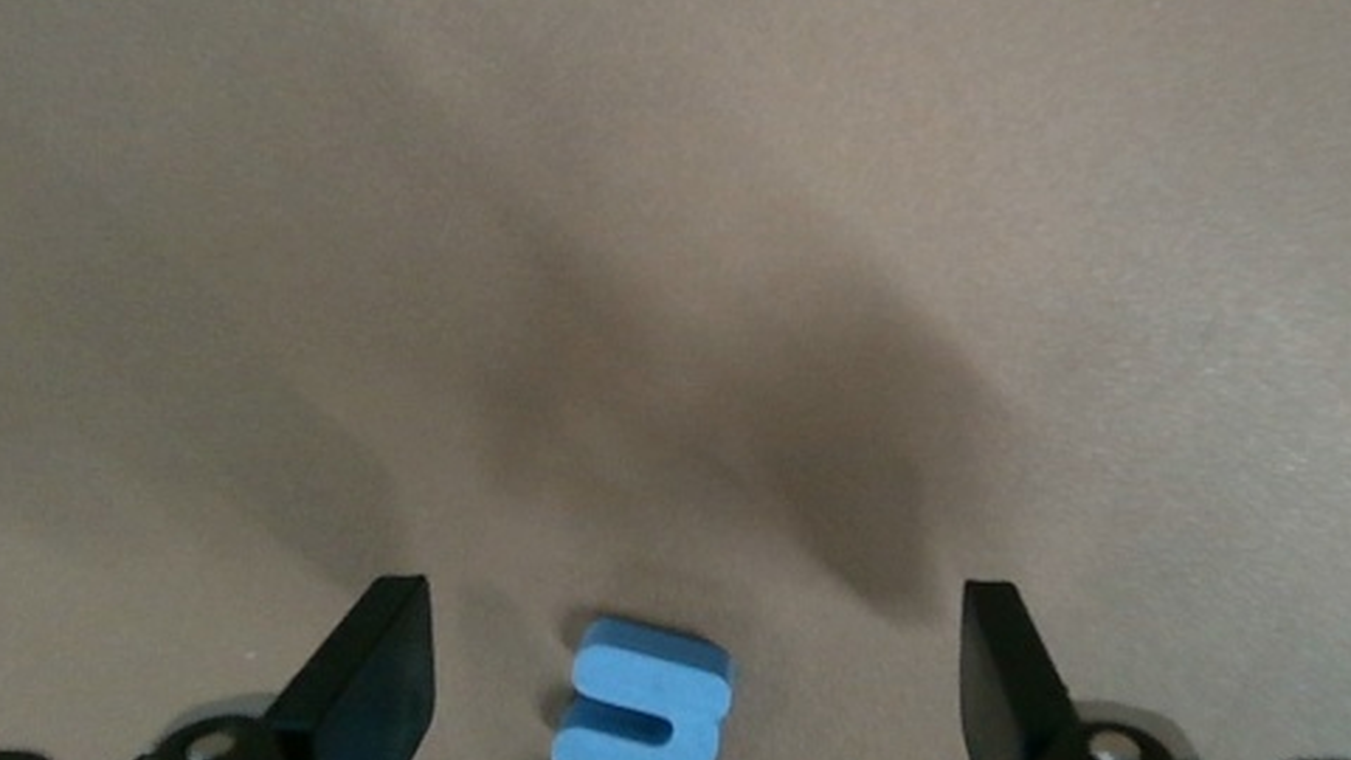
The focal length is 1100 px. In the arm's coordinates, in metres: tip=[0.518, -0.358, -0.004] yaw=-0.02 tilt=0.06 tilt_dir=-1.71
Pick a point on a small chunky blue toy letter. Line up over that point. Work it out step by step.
Small chunky blue toy letter: pixel (645, 719)
Where the gripper would land: (694, 658)
Offset right in the picture ≈ -0.008 m
Offset up in the picture ≈ -0.012 m
Picture right, in the arm's axes = (cos(yaw), sin(yaw)) = (cos(-0.02), sin(-0.02)) = (1.000, -0.020)
Picture up, in the arm's axes = (-sin(yaw), cos(yaw)) = (0.020, 1.000)
Move = offset right × picture right + offset up × picture up = -0.008 × (1.000, -0.020) + (-0.012) × (0.020, 1.000) = (-0.008, -0.012) m
Target = tip + move = (0.518, -0.358) + (-0.008, -0.012) = (0.510, -0.370) m
Distance to move = √((-0.008)² + (-0.012)²) = 0.014 m
Lined up before moving (within 0.02 m)? 0.014 < 0.02, so yes
